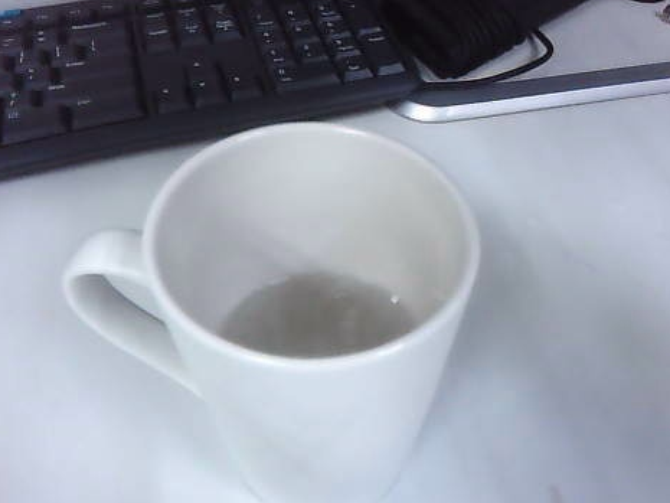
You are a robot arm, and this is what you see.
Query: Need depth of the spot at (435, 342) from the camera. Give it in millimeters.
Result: 153mm
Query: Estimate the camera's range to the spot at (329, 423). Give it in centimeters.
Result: 16.3cm
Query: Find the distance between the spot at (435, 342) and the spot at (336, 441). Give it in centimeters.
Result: 4.3cm
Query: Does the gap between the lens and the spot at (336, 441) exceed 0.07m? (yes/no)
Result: Yes
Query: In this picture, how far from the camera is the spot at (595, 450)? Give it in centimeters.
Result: 25.4cm
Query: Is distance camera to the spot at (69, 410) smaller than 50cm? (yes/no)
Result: Yes
